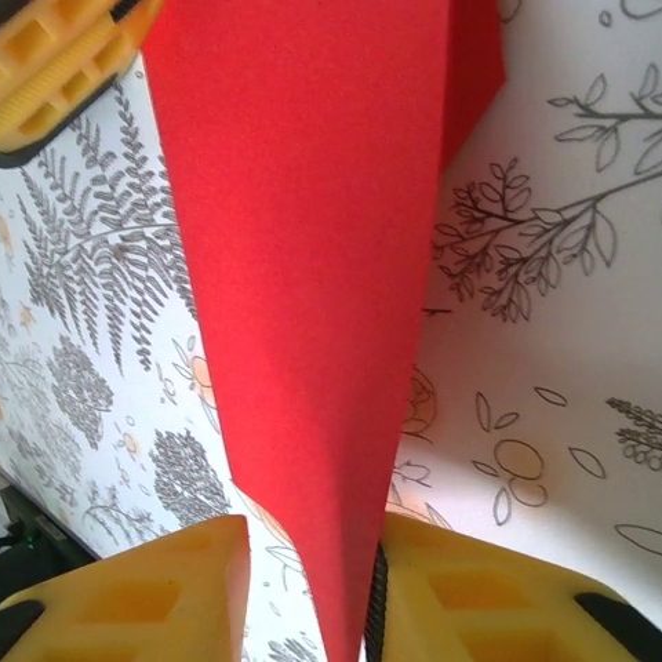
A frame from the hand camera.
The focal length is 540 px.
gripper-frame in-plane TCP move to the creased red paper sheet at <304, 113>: left: 0 cm; up: 7 cm
